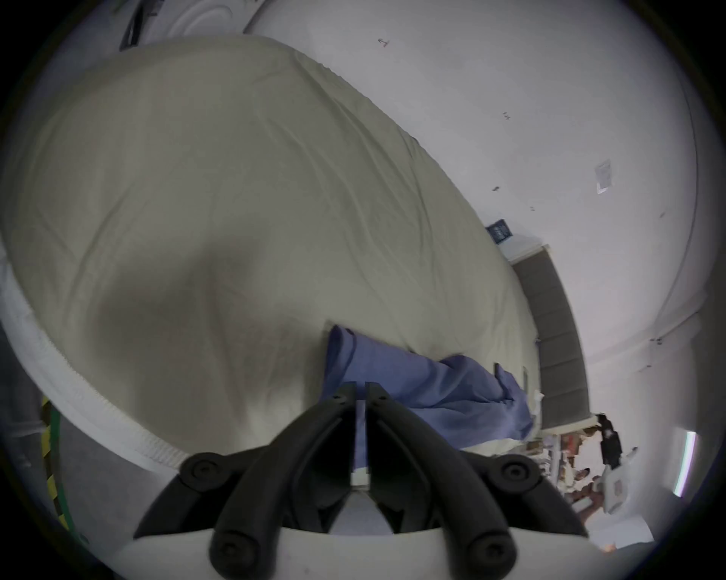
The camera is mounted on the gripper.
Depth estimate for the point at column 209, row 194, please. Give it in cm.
13.6

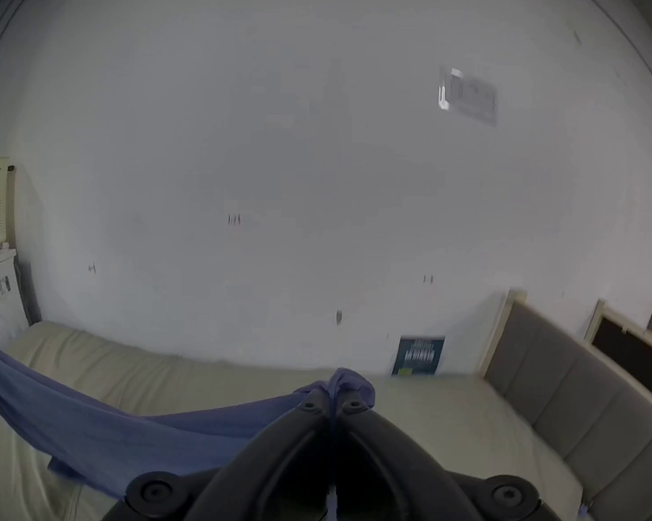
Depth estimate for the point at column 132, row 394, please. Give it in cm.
49.8

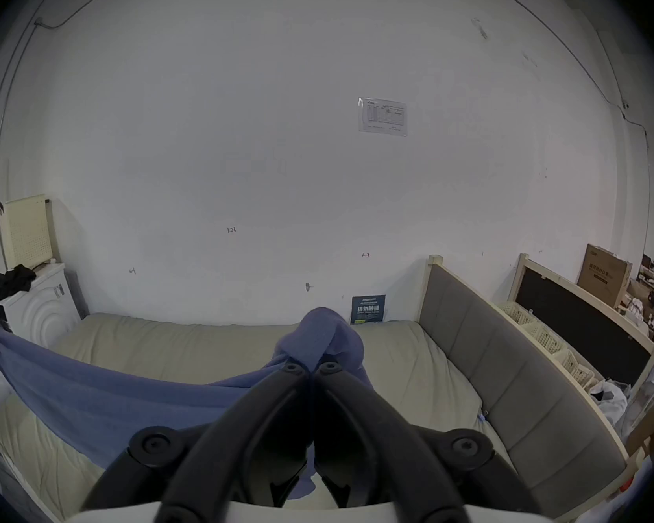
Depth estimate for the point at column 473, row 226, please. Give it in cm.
105.2

